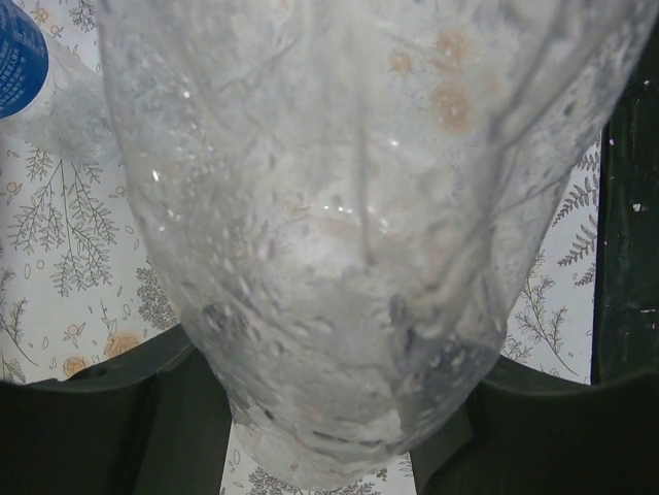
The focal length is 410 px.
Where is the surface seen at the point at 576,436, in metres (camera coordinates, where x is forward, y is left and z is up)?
(0.046, -0.029, -0.021)

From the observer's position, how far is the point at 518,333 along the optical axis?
0.297 metres

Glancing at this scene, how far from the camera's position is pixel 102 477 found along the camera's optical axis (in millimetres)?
58

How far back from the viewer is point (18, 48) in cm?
18.5

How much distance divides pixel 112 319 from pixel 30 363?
0.072 m

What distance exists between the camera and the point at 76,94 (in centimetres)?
23.6

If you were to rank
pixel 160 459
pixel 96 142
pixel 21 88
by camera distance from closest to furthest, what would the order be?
pixel 160 459 < pixel 21 88 < pixel 96 142

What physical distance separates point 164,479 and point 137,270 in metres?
0.248

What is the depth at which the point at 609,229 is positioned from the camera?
0.301 m

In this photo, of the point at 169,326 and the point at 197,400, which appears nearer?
the point at 197,400

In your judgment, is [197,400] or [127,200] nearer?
[197,400]

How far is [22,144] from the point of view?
30.2 centimetres

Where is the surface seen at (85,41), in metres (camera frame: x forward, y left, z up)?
(0.301, 0.178, 0.158)

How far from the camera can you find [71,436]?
5.0 cm

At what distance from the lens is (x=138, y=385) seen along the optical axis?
0.217 ft

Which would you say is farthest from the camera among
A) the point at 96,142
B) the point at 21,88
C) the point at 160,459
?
the point at 96,142

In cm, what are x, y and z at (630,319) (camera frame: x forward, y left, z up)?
(29.9, -23.2, -5.1)

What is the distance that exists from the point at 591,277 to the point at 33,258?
41.8 centimetres

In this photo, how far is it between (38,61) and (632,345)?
42.1 cm

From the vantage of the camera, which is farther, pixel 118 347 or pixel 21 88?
pixel 118 347

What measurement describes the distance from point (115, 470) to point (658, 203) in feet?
1.239

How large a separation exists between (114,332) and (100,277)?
4.2 cm

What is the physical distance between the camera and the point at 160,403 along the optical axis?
0.074 metres
